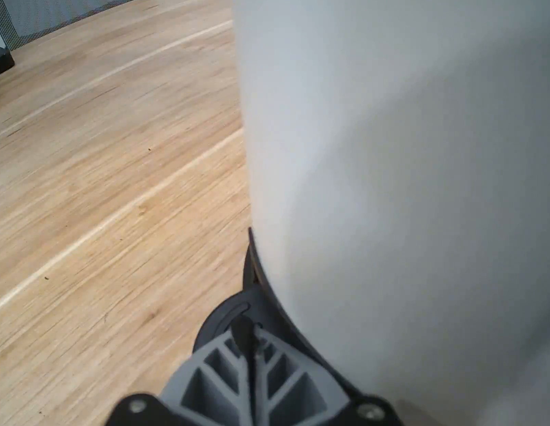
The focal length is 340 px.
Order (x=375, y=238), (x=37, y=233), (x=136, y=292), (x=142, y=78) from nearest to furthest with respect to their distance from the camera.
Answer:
(x=375, y=238) → (x=136, y=292) → (x=37, y=233) → (x=142, y=78)

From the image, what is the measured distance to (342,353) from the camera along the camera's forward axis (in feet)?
0.26

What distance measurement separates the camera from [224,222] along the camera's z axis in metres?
0.19

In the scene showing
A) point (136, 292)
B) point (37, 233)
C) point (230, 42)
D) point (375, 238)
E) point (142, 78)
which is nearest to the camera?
point (375, 238)

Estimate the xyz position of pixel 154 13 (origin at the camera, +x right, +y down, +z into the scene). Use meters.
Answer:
(-0.186, -0.318, 0.504)

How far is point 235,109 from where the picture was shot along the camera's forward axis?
0.27 meters

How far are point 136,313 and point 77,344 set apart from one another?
0.099ft

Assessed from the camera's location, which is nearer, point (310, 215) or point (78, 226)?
point (310, 215)

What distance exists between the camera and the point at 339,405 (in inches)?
2.78

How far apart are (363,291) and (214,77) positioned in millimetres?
299

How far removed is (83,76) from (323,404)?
0.40 metres

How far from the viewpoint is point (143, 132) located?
0.834 feet

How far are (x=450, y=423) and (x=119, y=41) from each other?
0.51 metres

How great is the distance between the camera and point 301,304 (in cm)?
8.4

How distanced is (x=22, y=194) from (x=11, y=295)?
0.09 metres

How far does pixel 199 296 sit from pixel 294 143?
11.0cm

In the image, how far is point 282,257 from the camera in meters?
0.08

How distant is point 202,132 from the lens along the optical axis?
25.0cm

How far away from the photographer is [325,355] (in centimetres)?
8.3

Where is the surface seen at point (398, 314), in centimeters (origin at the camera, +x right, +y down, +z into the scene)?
(2.4, 1.9, 6.2)

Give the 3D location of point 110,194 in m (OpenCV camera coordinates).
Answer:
(-0.105, -0.013, 0.205)

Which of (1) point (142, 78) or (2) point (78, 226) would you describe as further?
(1) point (142, 78)

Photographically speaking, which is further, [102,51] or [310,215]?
[102,51]
